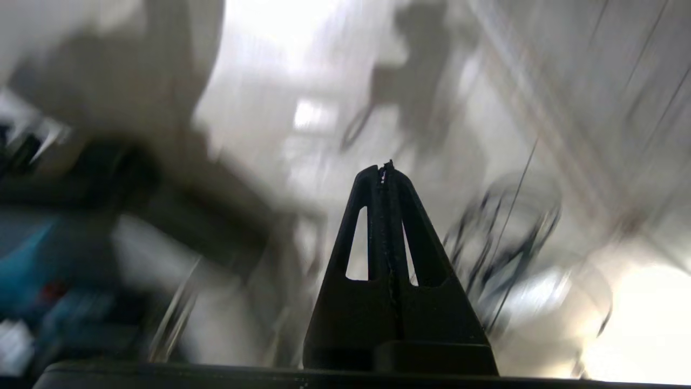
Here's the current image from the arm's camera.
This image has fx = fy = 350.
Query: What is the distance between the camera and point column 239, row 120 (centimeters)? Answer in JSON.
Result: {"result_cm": 52.9}
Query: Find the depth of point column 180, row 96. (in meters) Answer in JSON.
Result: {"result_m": 0.510}
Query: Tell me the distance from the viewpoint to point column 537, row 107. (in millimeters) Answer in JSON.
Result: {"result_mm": 493}
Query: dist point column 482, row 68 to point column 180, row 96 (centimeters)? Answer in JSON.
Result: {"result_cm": 43.5}
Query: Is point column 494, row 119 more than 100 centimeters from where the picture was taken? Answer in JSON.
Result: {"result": false}
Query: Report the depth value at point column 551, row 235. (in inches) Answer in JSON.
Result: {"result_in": 24.0}
